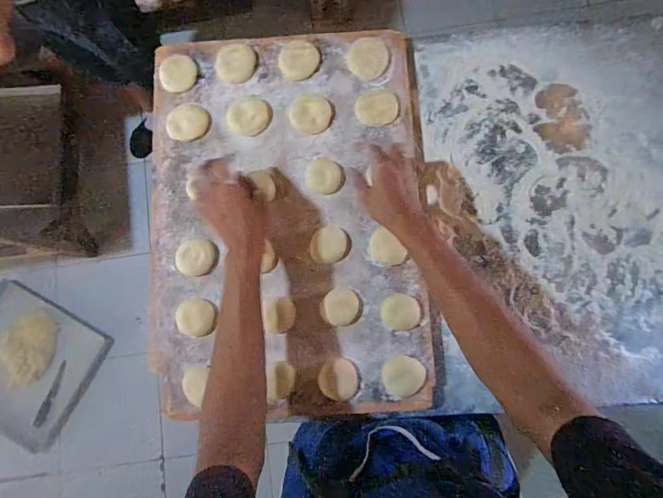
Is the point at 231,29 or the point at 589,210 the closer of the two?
the point at 589,210

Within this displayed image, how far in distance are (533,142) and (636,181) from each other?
0.17m

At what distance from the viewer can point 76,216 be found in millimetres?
1434

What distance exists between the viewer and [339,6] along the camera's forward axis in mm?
1454

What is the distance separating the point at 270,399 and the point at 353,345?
145 millimetres

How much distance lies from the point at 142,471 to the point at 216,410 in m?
1.68

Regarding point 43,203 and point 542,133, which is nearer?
point 542,133

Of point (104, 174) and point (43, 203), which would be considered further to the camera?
point (104, 174)

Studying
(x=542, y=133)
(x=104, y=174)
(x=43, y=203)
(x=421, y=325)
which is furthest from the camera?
(x=104, y=174)

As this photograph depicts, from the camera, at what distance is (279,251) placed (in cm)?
59.9

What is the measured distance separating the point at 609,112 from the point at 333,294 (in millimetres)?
546

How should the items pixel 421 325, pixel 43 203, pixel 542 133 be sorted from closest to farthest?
1. pixel 421 325
2. pixel 542 133
3. pixel 43 203

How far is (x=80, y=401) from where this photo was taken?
5.257 feet

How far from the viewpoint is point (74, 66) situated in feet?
4.26

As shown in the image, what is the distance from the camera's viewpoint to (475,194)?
24.43 inches

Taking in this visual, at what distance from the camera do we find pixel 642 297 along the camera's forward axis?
598 millimetres

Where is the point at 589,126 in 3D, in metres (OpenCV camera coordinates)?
(0.428, -0.202, 0.633)

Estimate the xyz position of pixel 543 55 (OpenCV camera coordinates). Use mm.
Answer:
(359, -328, 646)

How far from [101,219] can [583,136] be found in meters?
1.61

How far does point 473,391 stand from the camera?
57.6 cm

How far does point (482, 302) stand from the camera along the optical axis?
445mm

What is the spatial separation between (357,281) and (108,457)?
171.2cm

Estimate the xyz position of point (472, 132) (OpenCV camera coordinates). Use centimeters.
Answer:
(23.5, -19.5, 63.7)
